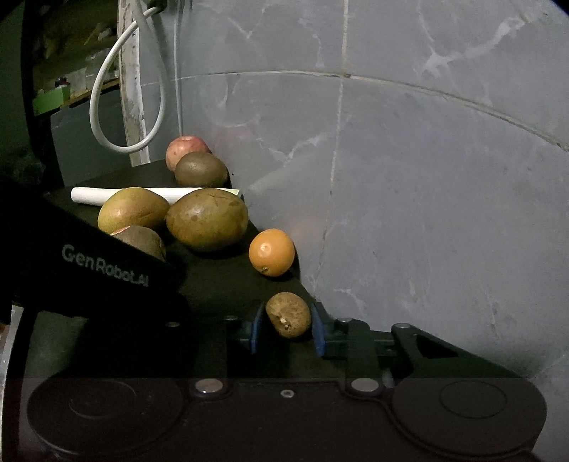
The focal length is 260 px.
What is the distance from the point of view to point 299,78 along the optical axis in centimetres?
12.9

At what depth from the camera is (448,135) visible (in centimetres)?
7.0

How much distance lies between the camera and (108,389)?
0.04 meters

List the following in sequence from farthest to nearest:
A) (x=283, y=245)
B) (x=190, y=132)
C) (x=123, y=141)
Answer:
(x=123, y=141)
(x=190, y=132)
(x=283, y=245)

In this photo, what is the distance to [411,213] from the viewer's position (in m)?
0.09

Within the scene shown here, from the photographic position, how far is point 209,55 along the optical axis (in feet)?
0.85

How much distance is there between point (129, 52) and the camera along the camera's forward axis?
430 mm

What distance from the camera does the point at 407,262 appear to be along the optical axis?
10.3 centimetres

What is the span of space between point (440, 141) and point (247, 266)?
0.537ft

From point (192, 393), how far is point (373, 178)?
0.336ft

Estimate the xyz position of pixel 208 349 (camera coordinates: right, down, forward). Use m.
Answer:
(-0.024, 0.031, 0.074)

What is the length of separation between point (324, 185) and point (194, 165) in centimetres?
18.7

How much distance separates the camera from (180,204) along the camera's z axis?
0.19 m

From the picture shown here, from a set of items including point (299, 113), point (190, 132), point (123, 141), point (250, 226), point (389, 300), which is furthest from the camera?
point (123, 141)

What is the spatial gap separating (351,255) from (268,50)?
14.6 cm

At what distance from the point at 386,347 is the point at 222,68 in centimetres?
28.4

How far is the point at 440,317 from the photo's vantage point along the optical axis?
92 millimetres

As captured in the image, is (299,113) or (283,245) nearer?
(299,113)

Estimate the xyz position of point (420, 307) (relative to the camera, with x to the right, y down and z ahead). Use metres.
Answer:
(0.057, 0.026, 0.101)

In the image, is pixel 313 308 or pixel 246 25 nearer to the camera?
pixel 313 308

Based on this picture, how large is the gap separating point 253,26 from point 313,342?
22.9cm

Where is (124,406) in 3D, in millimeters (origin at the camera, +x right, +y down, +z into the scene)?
(-35, 35, 41)

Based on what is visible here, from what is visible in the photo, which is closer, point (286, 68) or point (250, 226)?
point (286, 68)
